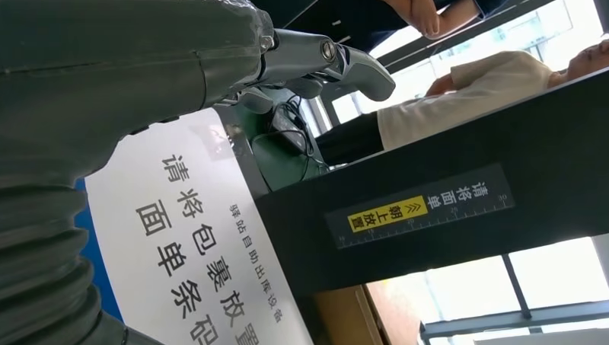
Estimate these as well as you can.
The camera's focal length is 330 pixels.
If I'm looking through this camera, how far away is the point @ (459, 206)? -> 13.4 inches.
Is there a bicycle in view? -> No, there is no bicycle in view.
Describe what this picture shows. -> A tilted view shows a grey robotic hand over a white sign with Chinese writing, beside a black panel with a label, with people and bright windows in the background.
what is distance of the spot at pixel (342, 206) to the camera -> 15.5 inches.
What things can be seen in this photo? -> A grey robotic hand, a white sign with Chinese text, a black panel with a yellow-marked label, cables, people and windows are in view.
